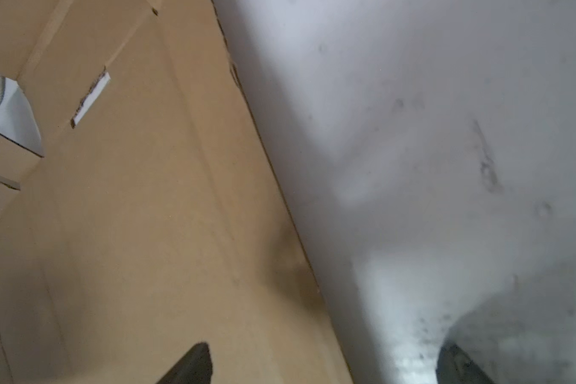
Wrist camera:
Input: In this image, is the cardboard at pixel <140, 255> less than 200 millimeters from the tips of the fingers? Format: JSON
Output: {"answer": true}
